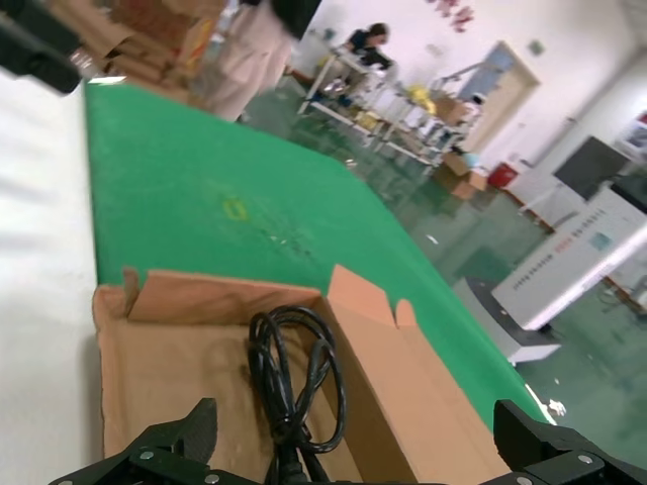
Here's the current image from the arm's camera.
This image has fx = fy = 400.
> between pixel [510, 129] and pixel [566, 368] which is further from camera
pixel [510, 129]
> between pixel [398, 32] and pixel [535, 355] which is further from camera
pixel [398, 32]
> between pixel [346, 99] and pixel [484, 375] which is further from camera
pixel [346, 99]
> Camera distance of pixel [157, 178]? Measure in m.
around 0.49 m
